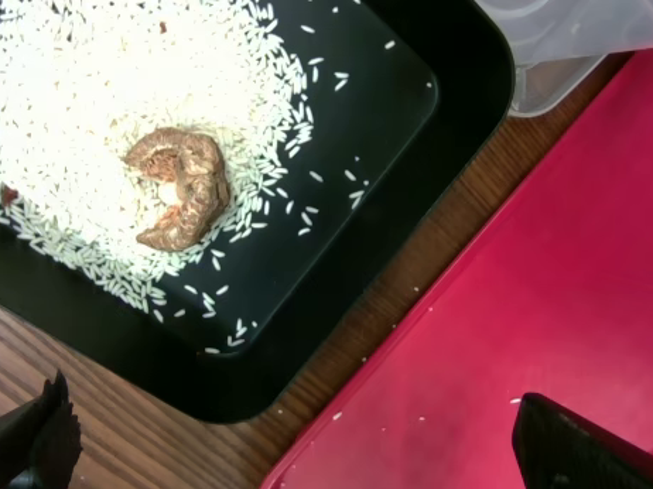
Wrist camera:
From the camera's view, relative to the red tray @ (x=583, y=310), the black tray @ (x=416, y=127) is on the left.
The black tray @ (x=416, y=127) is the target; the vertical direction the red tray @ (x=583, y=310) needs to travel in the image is up.
